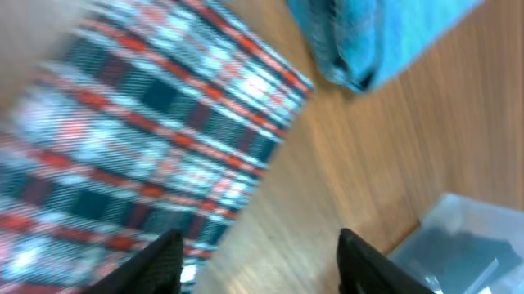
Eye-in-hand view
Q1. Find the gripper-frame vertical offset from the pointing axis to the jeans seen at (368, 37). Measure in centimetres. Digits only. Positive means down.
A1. -5.9

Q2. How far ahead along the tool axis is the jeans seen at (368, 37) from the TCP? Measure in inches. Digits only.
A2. 6.0

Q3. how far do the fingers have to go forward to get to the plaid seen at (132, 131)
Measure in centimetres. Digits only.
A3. 6.8

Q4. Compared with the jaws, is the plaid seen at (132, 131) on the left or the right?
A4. left

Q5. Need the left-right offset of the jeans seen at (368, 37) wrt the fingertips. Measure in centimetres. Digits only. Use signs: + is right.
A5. +8.3

